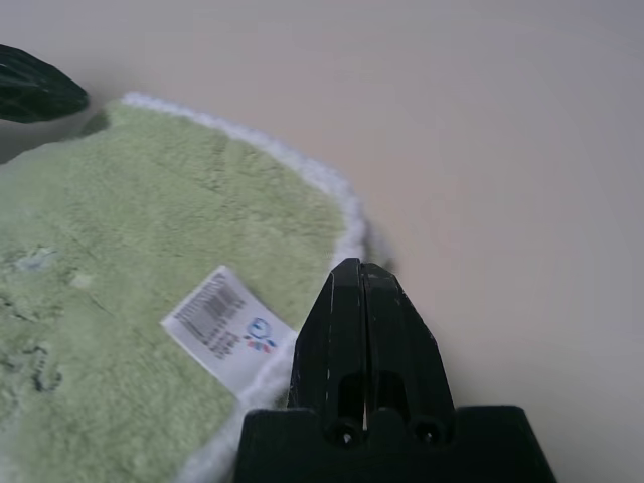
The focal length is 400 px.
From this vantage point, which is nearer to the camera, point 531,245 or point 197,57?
point 531,245

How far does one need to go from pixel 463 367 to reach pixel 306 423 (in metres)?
0.102

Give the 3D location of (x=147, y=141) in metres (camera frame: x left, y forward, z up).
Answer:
(0.082, 0.188, 0.049)

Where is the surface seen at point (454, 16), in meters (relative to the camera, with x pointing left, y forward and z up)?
(-0.112, 0.321, 0.187)

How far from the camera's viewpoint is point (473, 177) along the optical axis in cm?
20.8

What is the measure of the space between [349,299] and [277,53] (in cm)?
25.3

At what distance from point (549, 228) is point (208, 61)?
0.251 metres

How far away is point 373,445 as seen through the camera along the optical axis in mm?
62

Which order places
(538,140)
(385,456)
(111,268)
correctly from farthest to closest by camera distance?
(538,140) → (111,268) → (385,456)

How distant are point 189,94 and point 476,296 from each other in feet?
0.718

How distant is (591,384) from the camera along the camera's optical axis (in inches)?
5.59

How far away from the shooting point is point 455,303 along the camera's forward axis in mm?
164

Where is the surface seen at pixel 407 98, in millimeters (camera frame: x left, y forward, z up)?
(-57, 253, 94)

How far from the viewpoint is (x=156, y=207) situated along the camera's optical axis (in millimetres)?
156

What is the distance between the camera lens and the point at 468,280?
17.0 cm

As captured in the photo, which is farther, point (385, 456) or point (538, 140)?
point (538, 140)

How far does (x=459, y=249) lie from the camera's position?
180 mm

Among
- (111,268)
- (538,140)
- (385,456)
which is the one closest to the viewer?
(385,456)

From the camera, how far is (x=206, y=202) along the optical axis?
0.509ft

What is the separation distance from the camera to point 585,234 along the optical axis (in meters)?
0.183

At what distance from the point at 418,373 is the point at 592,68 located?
0.961 ft

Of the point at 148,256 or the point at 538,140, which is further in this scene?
the point at 538,140

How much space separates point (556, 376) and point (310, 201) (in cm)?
11.1
